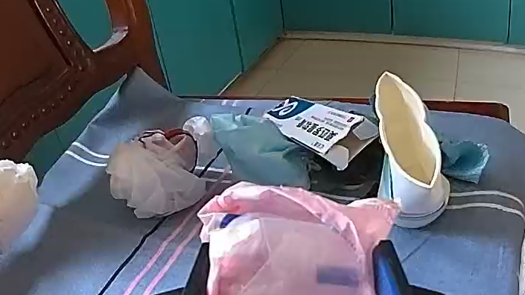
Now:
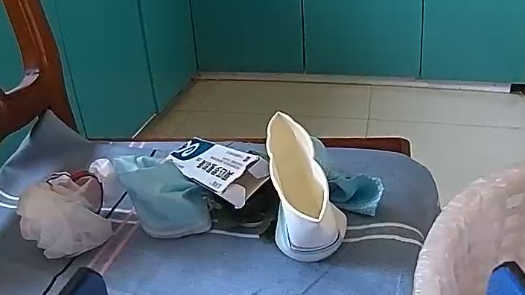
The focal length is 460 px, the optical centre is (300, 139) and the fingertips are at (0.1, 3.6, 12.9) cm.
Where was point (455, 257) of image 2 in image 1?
out of view
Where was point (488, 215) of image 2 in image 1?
out of view
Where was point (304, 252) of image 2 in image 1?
[408, 218]
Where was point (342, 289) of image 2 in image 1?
[443, 257]
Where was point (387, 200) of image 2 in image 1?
[490, 168]
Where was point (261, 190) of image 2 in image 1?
[364, 152]
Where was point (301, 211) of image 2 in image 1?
[412, 175]
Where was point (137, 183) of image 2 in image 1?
[234, 142]
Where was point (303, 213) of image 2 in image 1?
[415, 178]
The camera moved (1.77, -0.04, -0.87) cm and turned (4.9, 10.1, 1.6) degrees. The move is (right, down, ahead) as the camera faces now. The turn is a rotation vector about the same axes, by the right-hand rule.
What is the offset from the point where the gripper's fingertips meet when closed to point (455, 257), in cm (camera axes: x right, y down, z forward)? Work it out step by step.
In image 1: out of view, so can't triangulate
Depth by eye ≈ 26.5 cm
Right of the camera ≈ 9.5 cm
Down from the camera ≈ 7.2 cm
Offset = (right, down, depth) - fingertips = (9.5, 7.2, 26.5) - (0.1, 3.6, 12.9) = (9.4, 3.6, 13.6) cm
If I closed now, would that point be between the fingertips? no
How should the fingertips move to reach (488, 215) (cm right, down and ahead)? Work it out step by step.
In image 1: out of view, so can't triangulate
Depth by eye ≈ 29.9 cm
Right of the camera ≈ 13.1 cm
Down from the camera ≈ 5.3 cm
Offset = (right, down, depth) - fingertips = (13.1, 5.3, 29.9) - (0.1, 3.6, 12.9) = (13.0, 1.7, 17.0) cm
If I closed now, would that point be between the fingertips? no
